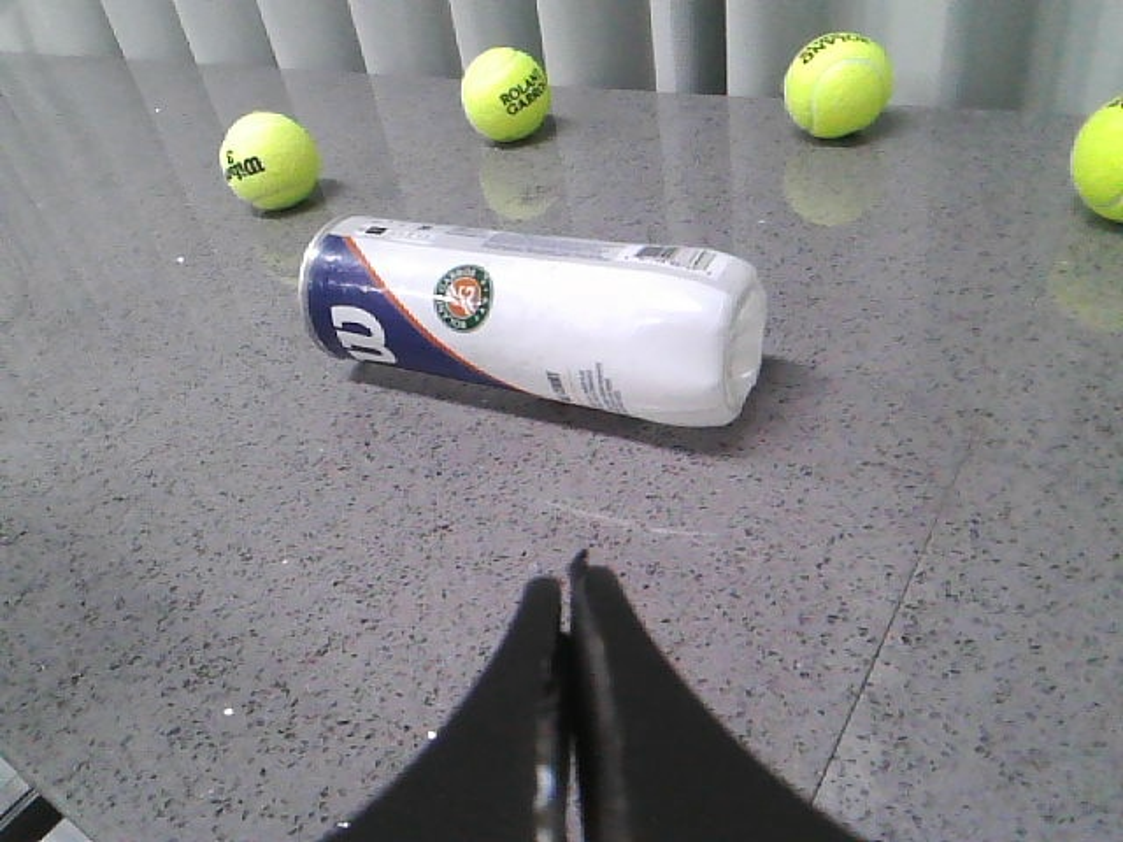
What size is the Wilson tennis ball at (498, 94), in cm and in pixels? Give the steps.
Real span: about 6.6 cm
Edge pixels: (462, 94), (550, 94)
Apparent span = 550 - 462 = 88 px
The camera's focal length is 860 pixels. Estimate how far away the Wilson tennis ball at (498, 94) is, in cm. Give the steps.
Distance from the camera = focal length * real span / apparent span = 860 * 6.6 / 88 = 64.5 cm
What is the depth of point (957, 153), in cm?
54.4
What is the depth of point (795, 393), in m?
0.378
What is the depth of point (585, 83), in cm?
77.5
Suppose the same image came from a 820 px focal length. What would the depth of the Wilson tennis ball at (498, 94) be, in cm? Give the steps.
Distance from the camera = focal length * real span / apparent span = 820 * 6.6 / 88 = 61.5 cm
